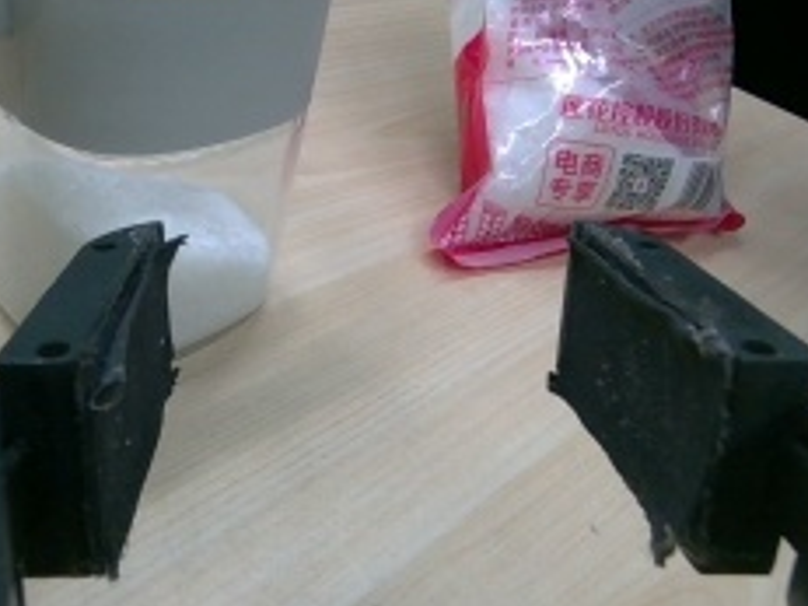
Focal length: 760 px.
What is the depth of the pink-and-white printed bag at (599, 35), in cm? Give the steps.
True size ~ 10.6 cm
Edge pixels: (456, 35), (732, 35)
Size in the image = 732 - 456 = 276 px
Distance from the camera = focal length * true size / size in the image = 760 * 10.6 / 276 = 29.2 cm
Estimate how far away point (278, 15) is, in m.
0.154
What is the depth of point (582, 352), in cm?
9.6
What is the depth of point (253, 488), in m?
0.175
